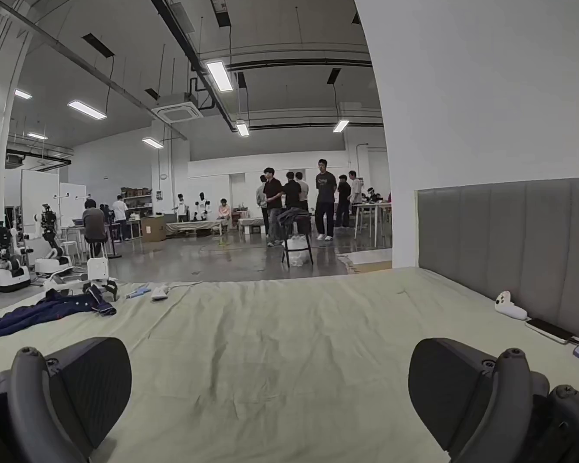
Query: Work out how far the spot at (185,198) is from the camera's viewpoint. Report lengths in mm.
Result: 7362 mm
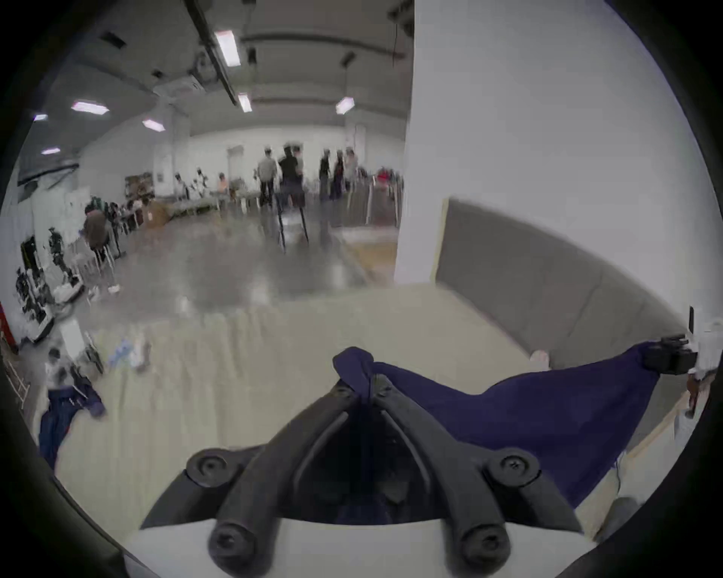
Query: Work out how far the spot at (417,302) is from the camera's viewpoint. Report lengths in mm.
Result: 812 mm
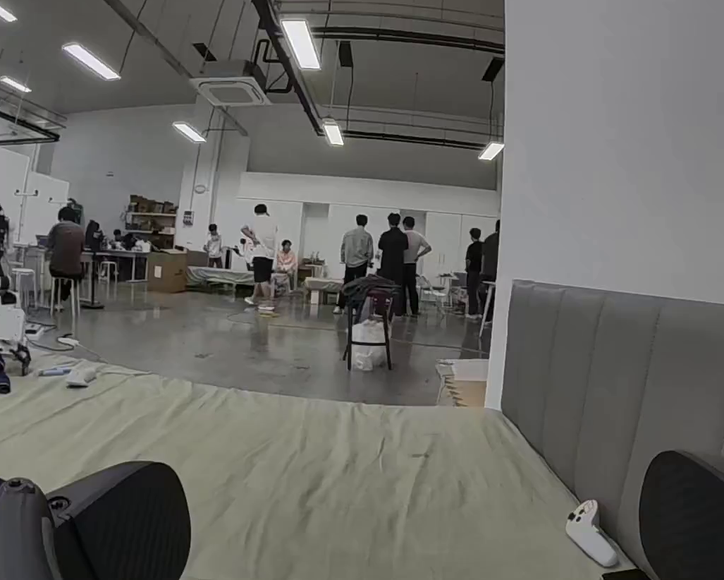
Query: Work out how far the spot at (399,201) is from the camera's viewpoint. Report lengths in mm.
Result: 7605 mm
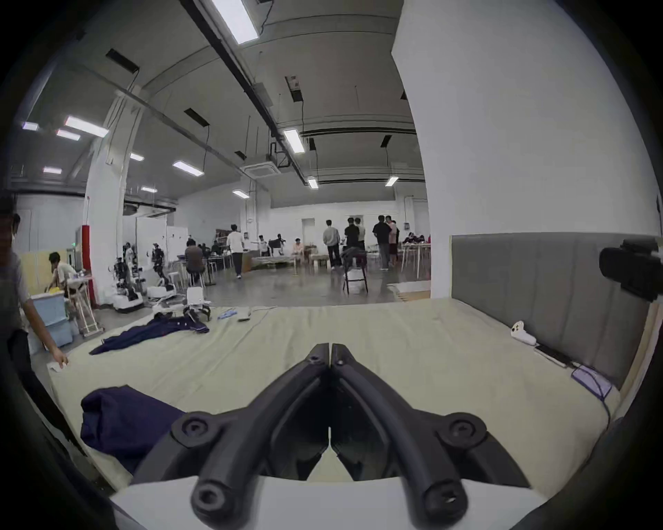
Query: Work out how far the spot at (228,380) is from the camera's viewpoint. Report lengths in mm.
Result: 440 mm
